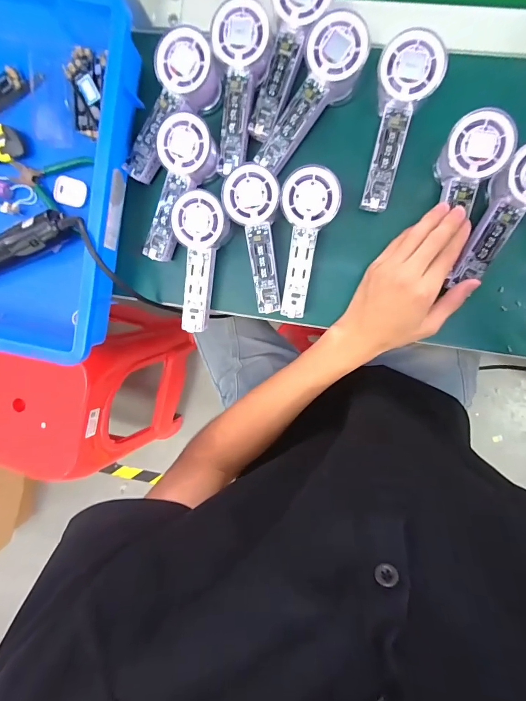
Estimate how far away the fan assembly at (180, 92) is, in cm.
38.2
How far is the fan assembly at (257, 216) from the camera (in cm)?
38.9
